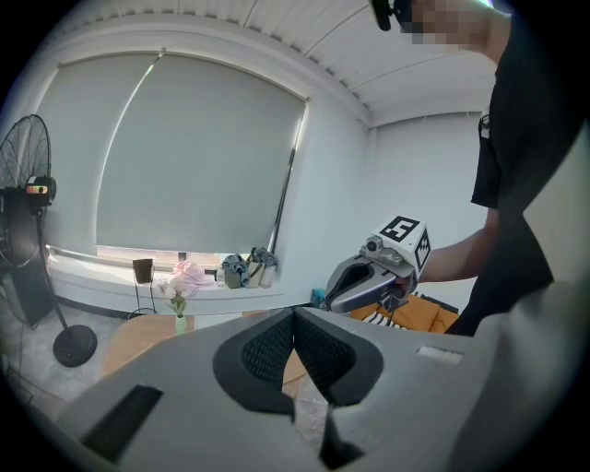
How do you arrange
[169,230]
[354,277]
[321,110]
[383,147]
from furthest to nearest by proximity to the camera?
1. [383,147]
2. [321,110]
3. [169,230]
4. [354,277]

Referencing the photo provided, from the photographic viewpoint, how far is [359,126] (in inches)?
64.25

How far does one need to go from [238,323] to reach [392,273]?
206 millimetres

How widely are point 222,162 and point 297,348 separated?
1440mm

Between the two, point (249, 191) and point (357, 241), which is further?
point (357, 241)

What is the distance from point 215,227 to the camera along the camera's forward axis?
1.207m

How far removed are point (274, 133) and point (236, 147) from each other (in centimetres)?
44.8

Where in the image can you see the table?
(128, 347)

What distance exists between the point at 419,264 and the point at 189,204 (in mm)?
1454

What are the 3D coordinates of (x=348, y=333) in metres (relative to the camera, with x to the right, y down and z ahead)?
(0.029, 0.054, 0.065)

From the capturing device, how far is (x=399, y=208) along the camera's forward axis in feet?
4.807

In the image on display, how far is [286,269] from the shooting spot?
142.0 centimetres

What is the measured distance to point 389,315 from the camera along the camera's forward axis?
1.090m

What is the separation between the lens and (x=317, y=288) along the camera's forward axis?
5.753ft

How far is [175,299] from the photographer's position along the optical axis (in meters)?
0.449

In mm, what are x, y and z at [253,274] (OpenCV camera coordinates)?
(-391, 355, 1240)

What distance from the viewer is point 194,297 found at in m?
0.982

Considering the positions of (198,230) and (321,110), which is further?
(321,110)
